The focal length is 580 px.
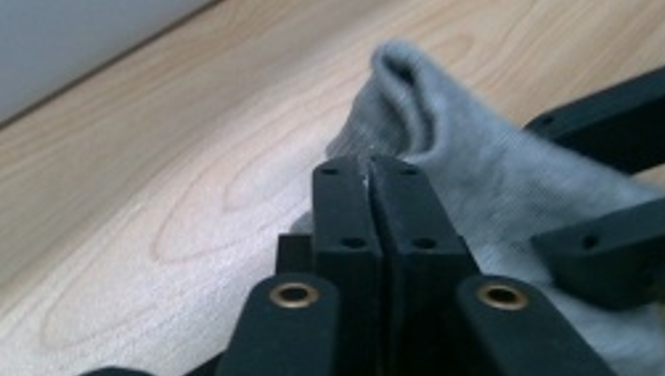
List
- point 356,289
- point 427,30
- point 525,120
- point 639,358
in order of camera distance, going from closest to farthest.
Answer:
point 356,289, point 639,358, point 525,120, point 427,30

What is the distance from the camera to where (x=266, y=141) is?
0.158 m

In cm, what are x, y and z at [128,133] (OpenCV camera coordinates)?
(-5.6, -1.5, 15.5)

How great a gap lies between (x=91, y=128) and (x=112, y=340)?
0.205 ft

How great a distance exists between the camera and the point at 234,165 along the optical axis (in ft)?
0.498

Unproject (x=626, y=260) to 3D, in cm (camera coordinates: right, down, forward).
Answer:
(5.1, 1.3, 10.2)

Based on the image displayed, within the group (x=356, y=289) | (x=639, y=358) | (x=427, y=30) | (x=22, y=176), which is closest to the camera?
(x=356, y=289)

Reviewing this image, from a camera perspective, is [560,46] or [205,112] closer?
[205,112]

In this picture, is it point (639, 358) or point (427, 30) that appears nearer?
point (639, 358)

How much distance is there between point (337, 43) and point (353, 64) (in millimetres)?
11

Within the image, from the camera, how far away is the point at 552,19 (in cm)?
20.5

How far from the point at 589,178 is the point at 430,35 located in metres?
0.096

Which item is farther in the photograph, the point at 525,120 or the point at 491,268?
the point at 525,120

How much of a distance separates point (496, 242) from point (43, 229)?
10.4 cm

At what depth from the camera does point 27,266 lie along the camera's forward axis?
0.129m

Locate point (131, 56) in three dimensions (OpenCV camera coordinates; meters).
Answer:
(-0.062, -0.040, 0.172)

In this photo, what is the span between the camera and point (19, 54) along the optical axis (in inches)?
5.48

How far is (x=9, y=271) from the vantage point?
0.127 metres

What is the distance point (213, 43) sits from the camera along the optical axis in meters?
0.180

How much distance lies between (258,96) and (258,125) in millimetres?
11

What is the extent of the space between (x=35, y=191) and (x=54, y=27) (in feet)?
0.138

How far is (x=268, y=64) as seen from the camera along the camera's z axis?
177 millimetres

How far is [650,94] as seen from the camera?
0.127 m
